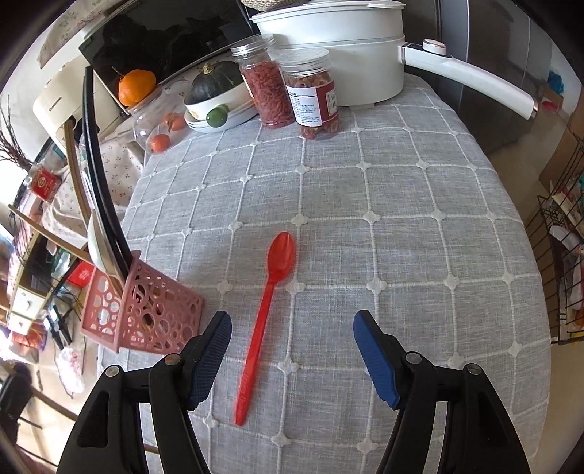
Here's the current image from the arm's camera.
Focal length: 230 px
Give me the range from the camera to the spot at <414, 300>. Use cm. 17.1 cm
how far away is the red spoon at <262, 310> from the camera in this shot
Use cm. 19.4 cm
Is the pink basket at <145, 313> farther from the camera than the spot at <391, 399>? yes
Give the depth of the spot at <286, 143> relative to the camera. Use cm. 28.3 cm
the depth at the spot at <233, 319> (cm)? 20.5 cm
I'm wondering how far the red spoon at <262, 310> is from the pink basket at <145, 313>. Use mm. 101 mm
